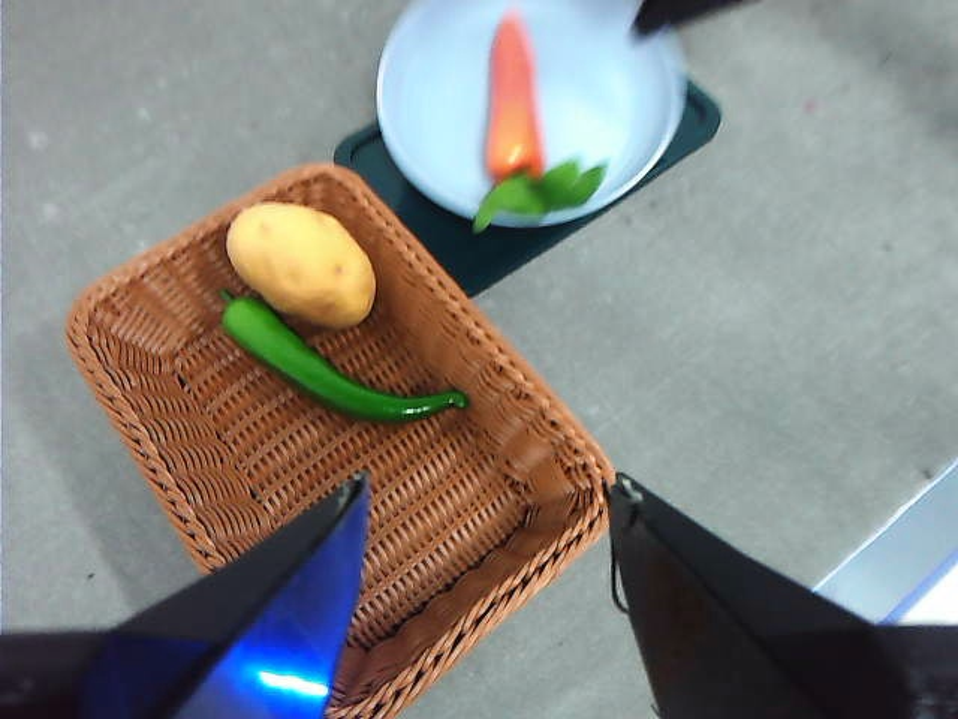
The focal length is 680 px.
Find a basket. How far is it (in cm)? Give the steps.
Location: (142, 435)
Opposite edges: (188, 548), (473, 304)
Span in the image = sqrt((473 - 188)^2 + (548 - 304)^2) = 375 px
True span: about 19.7 cm
Distance = focal length * true span / span in the image = 680 * 19.7 / 375 = 35.7 cm
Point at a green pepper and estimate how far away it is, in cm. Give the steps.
Location: (322, 376)
Opposite edges: (223, 322), (429, 415)
Span in the image = sqrt((429 - 223)^2 + (415 - 322)^2) = 226 px
True span: about 13.9 cm
Distance = focal length * true span / span in the image = 680 * 13.9 / 226 = 41.8 cm
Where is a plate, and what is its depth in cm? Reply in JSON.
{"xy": [436, 90], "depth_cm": 53.3}
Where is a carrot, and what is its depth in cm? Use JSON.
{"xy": [512, 98], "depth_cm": 50.7}
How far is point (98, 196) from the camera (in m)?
0.509
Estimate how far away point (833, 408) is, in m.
0.434
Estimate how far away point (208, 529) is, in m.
0.347
